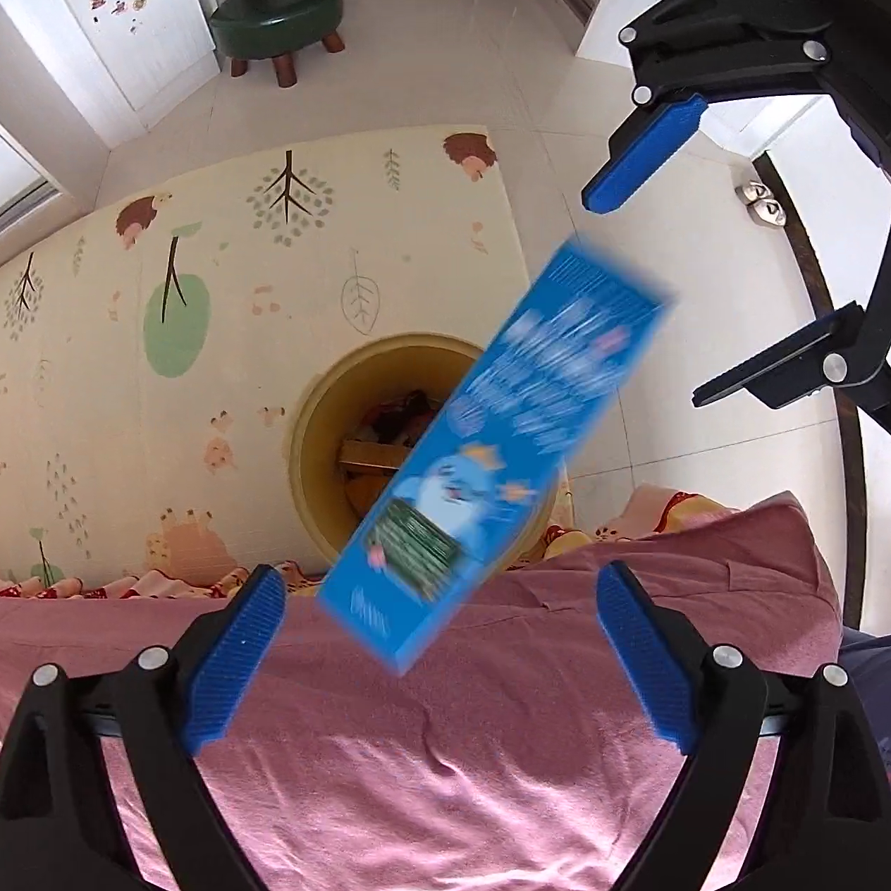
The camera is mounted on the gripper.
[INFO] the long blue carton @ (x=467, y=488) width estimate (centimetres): 5
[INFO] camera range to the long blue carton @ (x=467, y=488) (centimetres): 16
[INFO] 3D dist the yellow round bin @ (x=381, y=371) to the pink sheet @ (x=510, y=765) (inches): 17
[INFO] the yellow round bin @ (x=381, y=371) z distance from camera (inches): 20
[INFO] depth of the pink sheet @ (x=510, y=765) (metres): 0.19
